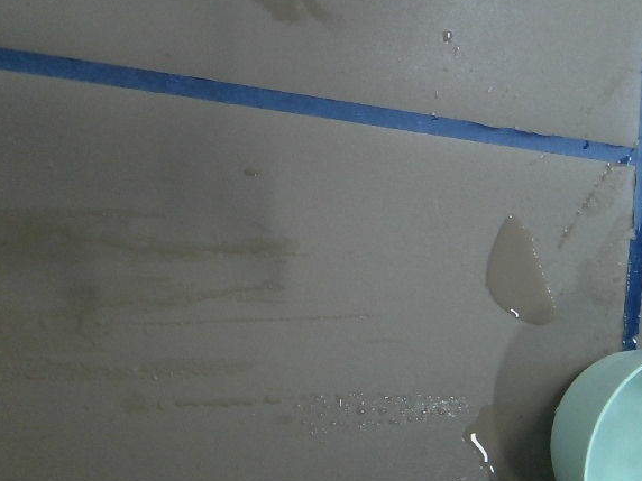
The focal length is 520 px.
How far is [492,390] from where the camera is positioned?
0.890ft

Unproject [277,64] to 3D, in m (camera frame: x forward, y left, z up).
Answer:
(0.254, 0.021, 0.086)

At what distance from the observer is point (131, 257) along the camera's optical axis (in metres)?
0.241

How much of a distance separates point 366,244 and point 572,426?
0.134m

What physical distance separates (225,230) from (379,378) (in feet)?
0.347

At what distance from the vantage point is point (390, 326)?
0.860 feet

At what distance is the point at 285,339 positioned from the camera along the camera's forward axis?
25.3cm

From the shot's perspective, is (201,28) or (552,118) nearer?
(201,28)

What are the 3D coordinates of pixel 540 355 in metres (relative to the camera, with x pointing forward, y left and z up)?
(0.276, -0.117, -0.062)

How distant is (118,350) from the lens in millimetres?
240

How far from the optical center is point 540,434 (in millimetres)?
275

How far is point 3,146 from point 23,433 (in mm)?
126

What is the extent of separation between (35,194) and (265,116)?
0.109 m

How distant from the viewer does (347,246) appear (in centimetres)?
25.9

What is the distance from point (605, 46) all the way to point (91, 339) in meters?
0.307

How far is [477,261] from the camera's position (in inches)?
10.66

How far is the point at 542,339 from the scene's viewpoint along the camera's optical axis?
27.7cm

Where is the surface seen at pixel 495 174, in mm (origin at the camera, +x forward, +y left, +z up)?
(273, -92, 35)

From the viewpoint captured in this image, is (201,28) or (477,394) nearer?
(201,28)

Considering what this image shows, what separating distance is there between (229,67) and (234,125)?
0.027 metres

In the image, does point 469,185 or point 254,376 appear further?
point 469,185
